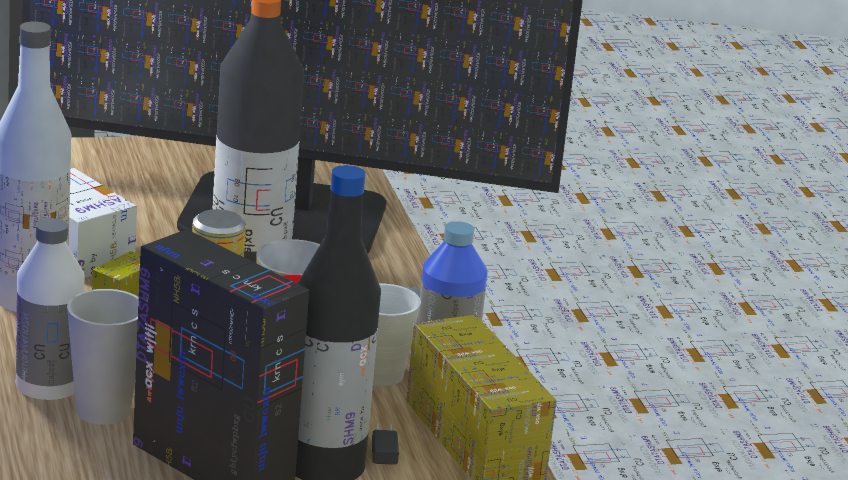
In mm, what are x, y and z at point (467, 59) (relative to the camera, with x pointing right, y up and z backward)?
(48, 197, -2558)

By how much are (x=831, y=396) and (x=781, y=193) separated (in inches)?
34.13

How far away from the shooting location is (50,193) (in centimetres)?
236.3

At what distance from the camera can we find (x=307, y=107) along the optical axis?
260.8 cm

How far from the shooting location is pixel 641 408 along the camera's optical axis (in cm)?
403.3

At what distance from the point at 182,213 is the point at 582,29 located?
10.398 feet

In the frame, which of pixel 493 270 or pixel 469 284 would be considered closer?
pixel 469 284

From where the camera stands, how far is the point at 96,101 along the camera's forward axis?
8.661 ft

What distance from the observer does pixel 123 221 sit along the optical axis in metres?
2.502

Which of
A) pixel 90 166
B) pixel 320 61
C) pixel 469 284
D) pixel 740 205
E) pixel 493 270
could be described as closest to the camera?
pixel 469 284

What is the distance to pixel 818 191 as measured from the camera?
4940 mm

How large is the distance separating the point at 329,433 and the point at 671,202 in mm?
2758

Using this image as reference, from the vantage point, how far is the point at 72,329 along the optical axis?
2.189 metres

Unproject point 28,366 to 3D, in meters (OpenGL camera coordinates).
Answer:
(-0.380, -0.122, -2.249)

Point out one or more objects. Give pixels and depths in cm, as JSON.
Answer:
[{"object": "cup", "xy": [103, 353], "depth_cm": 218.5}]

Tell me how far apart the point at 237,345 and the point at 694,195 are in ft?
9.532

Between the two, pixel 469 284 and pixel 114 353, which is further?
pixel 469 284

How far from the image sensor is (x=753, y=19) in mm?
5808
